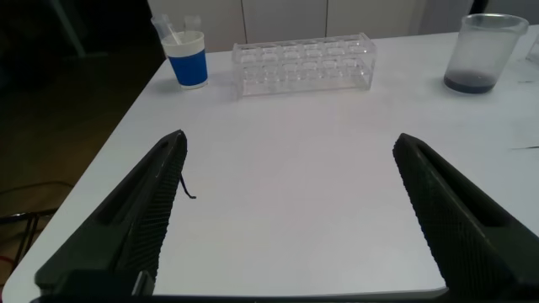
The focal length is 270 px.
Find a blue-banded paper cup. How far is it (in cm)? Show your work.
Location: (186, 54)
Edge pixels: (183, 43), (193, 88)
Size in pixels = sqrt((193 - 183)^2 + (88 - 43)^2) = 46 px
True size ≈ 8.5 cm
Depth = focal length * true size / size in pixels = 270 * 8.5 / 46 = 49.9 cm
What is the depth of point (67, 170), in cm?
161.9
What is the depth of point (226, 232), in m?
0.28
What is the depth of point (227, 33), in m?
1.30
